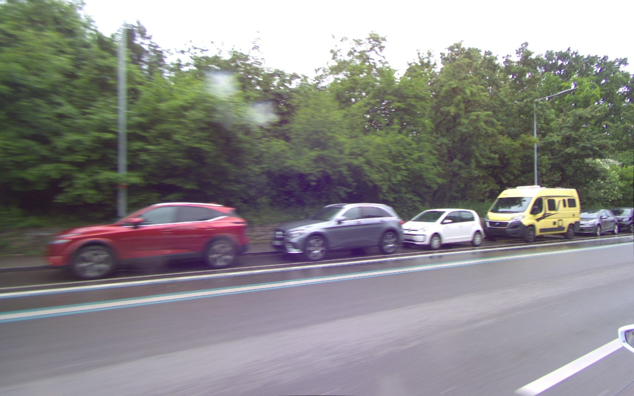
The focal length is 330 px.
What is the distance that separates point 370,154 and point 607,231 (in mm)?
15550

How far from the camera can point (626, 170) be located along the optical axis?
2906 cm

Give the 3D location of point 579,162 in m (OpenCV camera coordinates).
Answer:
(19.36, -2.74, 24.18)

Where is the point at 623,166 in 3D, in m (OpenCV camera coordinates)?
(31.53, -3.38, 33.74)

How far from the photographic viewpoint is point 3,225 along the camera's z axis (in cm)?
929

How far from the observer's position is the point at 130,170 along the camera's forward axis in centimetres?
1041

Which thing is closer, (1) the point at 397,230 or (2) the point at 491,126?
(1) the point at 397,230

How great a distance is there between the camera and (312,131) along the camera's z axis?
13046mm

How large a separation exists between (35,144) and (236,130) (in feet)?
18.6

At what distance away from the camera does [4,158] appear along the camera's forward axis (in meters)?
8.92

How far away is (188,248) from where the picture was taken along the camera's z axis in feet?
25.8

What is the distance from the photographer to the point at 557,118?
24794 millimetres

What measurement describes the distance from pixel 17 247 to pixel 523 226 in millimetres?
18575

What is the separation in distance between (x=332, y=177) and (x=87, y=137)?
9280mm

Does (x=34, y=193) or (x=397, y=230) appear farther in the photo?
(x=34, y=193)

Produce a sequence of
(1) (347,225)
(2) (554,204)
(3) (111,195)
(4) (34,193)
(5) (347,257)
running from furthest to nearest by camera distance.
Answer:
1. (2) (554,204)
2. (4) (34,193)
3. (3) (111,195)
4. (1) (347,225)
5. (5) (347,257)

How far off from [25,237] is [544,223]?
65.8ft

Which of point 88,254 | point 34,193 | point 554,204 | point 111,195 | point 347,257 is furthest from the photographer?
point 554,204

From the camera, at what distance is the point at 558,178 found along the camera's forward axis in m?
25.9

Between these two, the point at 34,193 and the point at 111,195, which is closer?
the point at 111,195

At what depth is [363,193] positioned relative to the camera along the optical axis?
1673 centimetres

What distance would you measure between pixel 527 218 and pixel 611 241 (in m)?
3.10

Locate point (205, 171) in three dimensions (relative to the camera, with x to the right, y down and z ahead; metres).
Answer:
(-3.85, -0.95, 11.03)
